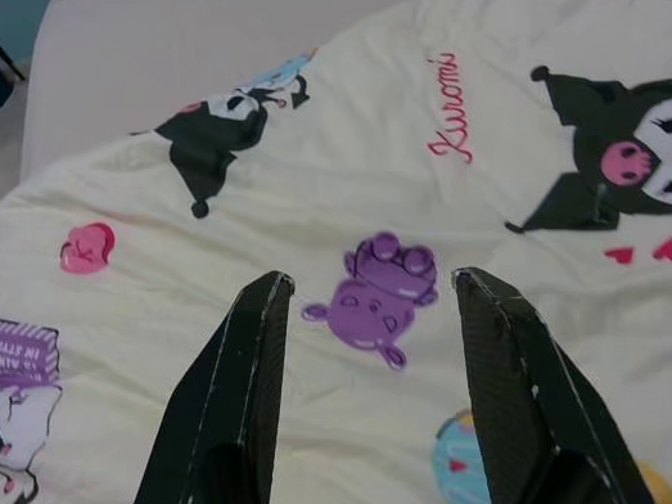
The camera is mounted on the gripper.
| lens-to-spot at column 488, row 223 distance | 45 cm |
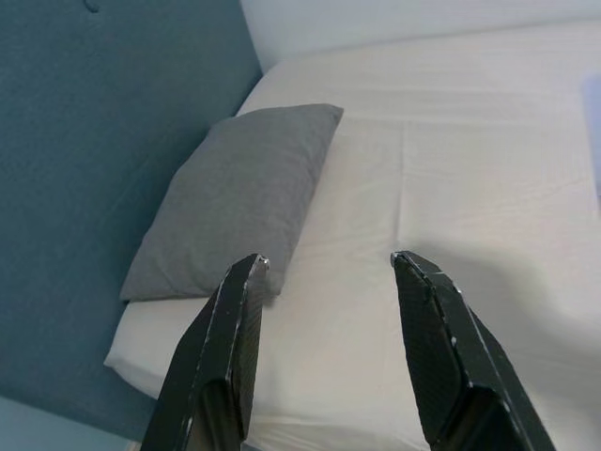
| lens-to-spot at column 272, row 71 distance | 96 cm |
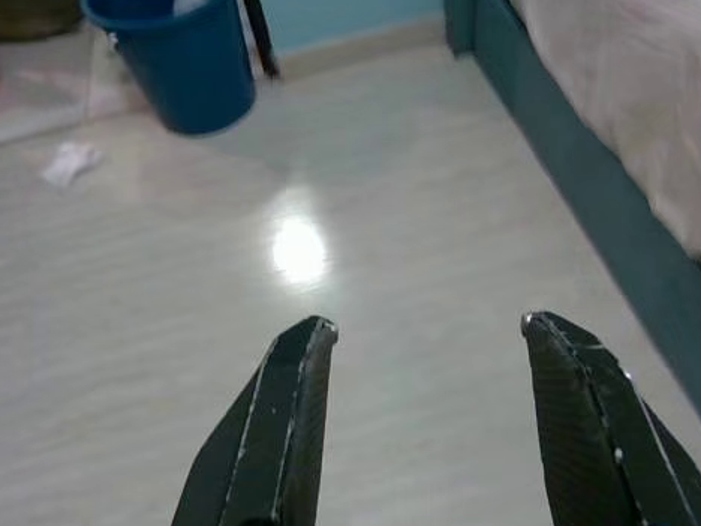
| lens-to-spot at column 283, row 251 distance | 106 cm |
